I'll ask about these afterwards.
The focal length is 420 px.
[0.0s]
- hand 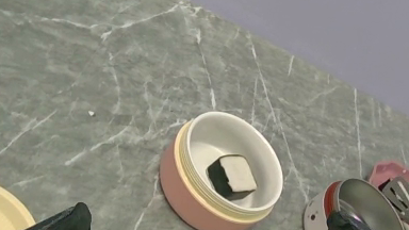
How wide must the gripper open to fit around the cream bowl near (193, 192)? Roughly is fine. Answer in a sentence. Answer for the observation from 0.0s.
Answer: It's about 0.11 metres across.
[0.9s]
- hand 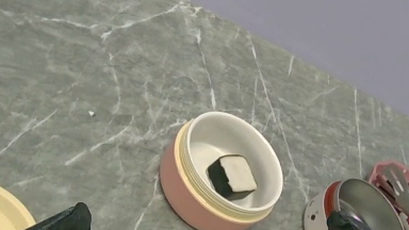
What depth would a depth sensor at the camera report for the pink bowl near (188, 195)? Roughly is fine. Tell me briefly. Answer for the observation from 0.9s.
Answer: 0.37 metres, roughly.
